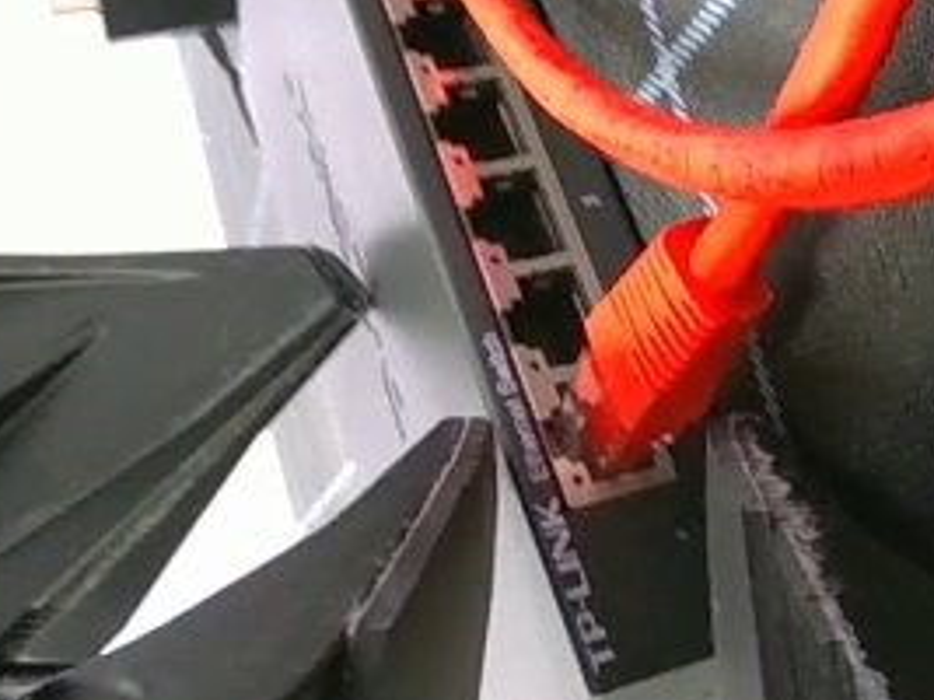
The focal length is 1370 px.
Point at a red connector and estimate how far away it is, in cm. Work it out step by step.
Pixel: (669, 330)
Endpoints: (602, 298), (714, 398)
Apparent size = √((714 - 602)² + (398 - 298)²) = 150 px
Actual size ≈ 1.5 cm
Depth = focal length × actual size / apparent size = 1370 × 1.5 / 150 = 13.7 cm
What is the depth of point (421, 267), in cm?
17.2
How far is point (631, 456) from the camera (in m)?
0.148
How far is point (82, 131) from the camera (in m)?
0.708
